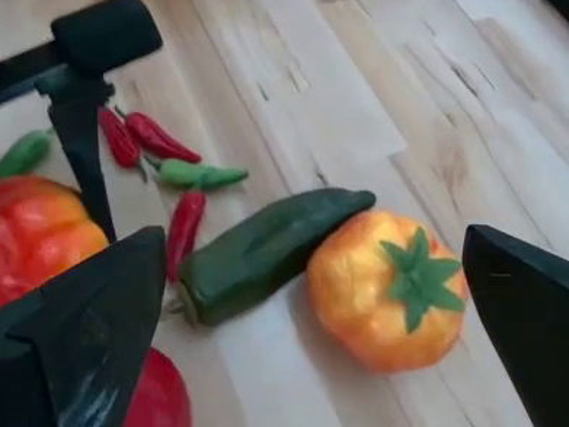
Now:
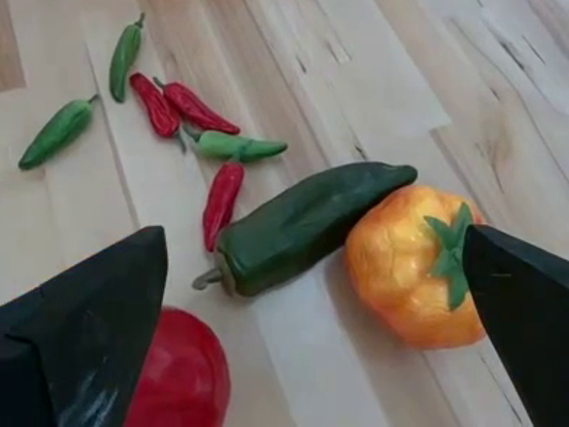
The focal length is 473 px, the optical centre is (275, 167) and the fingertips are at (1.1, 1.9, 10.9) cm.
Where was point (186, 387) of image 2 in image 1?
[145, 423]
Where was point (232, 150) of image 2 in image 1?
[193, 179]
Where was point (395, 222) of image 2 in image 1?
[353, 247]
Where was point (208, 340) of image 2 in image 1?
[169, 373]
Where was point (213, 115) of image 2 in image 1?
[175, 144]
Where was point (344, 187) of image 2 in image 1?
[304, 213]
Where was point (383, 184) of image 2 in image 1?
[342, 210]
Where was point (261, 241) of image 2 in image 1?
[222, 269]
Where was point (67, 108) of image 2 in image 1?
[25, 139]
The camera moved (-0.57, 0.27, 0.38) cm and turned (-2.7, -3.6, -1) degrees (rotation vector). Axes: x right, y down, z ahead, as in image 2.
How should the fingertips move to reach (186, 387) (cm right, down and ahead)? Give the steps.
Match in image 1: (145, 423)
Lens distortion: small, but the point shifts too little to triangulate reliably
Depth by eye ≈ 19.1 cm
Right of the camera = (x - centre x) * depth / focal length = (186 - 275) * 19.1 / 473 = -3.6 cm
Down from the camera = (y - centre y) * depth / focal length = (387 - 167) * 19.1 / 473 = 8.9 cm
From the fingertips = (right, down, depth) - fingertips = (-3.6, 8.9, 19.1) - (1.1, 1.9, 10.9) = (-4.7, 7.0, 8.2) cm
Between the fingers? no
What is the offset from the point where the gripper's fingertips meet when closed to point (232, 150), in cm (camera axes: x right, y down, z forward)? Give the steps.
Match in image 1: (193, 179)
Lens distortion: small
With the camera's turn undone = (193, 179) rotated by (2.7, 3.6, 1) degrees = (223, 156)
Shift in x = 223 - 232 = -9 px, too small to triangulate
Depth by eye ≈ 29.0 cm
Right of the camera = (x - centre x) * depth / focal length = (232 - 275) * 29.0 / 473 = -2.6 cm
Down from the camera = (y - centre y) * depth / focal length = (150 - 167) * 29.0 / 473 = -1.0 cm
From the fingertips = (right, down, depth) - fingertips = (-2.6, -1.0, 29.0) - (1.1, 1.9, 10.9) = (-3.7, -2.9, 18.1) cm
Between the fingers? no
